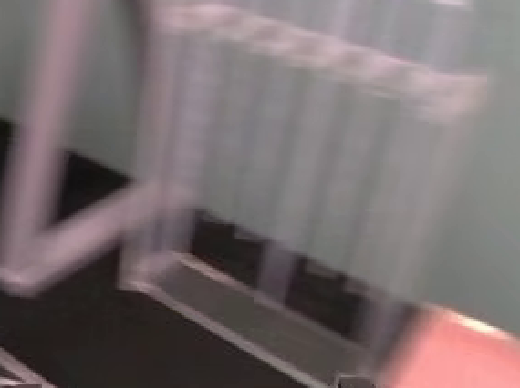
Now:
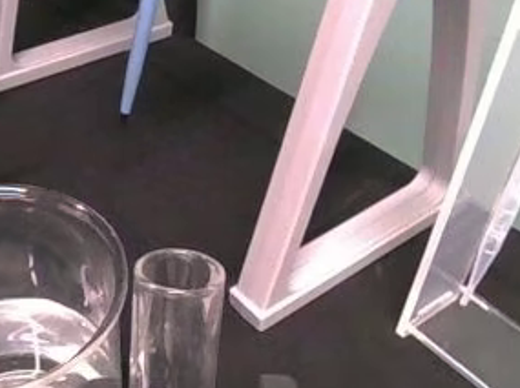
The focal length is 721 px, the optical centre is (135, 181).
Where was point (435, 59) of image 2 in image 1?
[132, 78]
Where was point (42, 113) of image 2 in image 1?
out of view
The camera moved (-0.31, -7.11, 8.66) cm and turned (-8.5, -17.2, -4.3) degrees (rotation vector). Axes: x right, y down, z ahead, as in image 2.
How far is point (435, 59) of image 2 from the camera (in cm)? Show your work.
Same point in image 1: (132, 78)
Lens distortion: small
With the camera's turn undone = (132, 78) rotated by (8.5, 17.2, 4.3) degrees = (372, -34)
Disparity in y = -34 - 59 = -93 px
Pixels from centre = -34 - 181 = -215 px
Depth = (focal length * move down - pixels from centre * move ahead) / disparity = (721 * (-7.11) - (-215) * 8.66) / (-93) = (-5126.31 - (-1861.9)) / (-93) = -3264.41 / (-93) = 35.1 cm
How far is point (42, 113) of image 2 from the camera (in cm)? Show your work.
Same point in image 1: out of view, so can't triangulate
Depth by eye: about 52.0 cm
